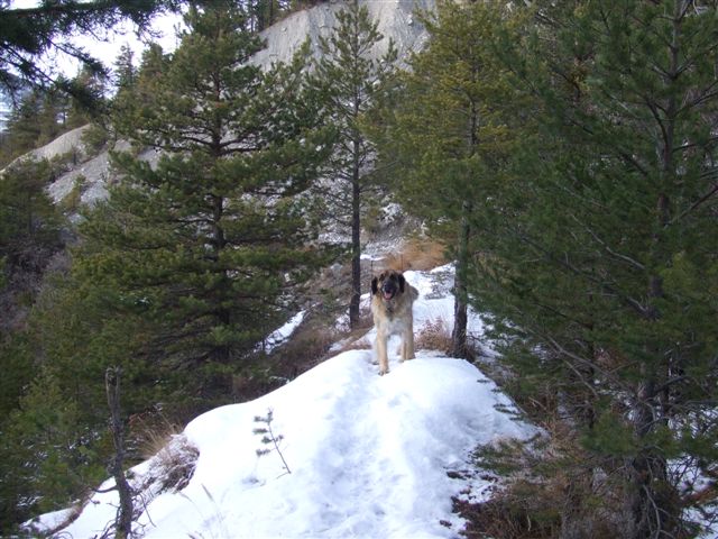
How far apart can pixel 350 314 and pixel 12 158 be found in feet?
160

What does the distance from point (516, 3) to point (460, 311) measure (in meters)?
4.48

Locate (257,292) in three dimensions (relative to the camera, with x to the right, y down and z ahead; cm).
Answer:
(-222, 50, 1205)

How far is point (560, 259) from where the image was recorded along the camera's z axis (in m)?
4.05

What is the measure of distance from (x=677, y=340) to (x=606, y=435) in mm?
705

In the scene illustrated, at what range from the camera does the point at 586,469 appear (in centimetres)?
406

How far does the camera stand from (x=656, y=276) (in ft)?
12.0

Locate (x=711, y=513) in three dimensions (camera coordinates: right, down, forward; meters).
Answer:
(2.16, 1.49, 3.38)

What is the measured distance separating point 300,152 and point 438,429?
769 centimetres

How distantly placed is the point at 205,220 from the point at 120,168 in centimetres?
228

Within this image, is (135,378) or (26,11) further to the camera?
(135,378)

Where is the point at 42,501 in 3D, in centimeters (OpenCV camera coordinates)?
(-253, 185, 440)

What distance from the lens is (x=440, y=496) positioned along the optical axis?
4965 mm

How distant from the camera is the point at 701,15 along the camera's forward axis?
359 cm

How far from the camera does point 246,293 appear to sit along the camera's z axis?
1240 centimetres

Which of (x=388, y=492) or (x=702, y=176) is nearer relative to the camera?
(x=702, y=176)

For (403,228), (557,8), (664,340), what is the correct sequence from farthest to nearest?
(403,228) → (557,8) → (664,340)

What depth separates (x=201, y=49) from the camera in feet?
38.3

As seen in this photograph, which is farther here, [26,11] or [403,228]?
[403,228]

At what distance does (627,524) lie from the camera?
3857 mm

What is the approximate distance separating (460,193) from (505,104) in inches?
158

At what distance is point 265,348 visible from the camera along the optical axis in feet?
47.2

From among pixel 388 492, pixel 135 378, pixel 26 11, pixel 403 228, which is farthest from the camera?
pixel 403 228
